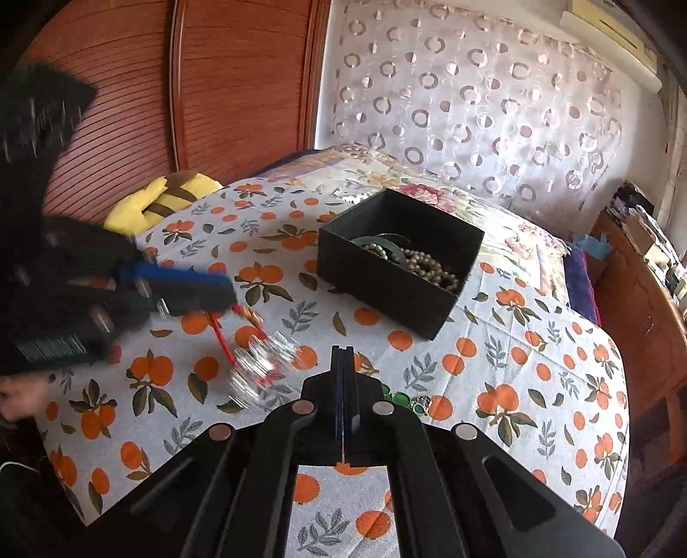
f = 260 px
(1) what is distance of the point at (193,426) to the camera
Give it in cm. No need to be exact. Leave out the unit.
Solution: 14
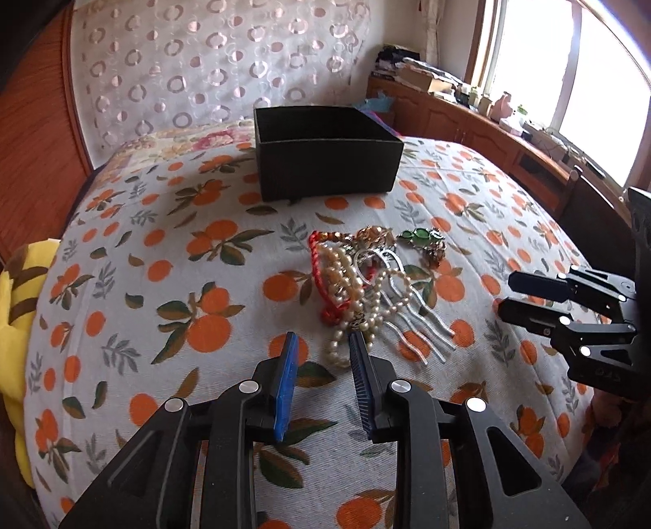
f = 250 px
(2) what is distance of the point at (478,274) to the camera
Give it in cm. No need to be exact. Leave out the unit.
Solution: 18
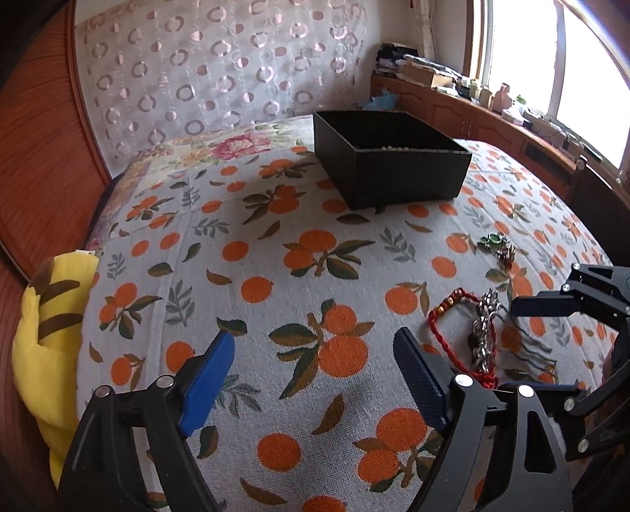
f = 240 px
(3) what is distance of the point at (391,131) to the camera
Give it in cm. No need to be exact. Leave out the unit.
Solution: 26
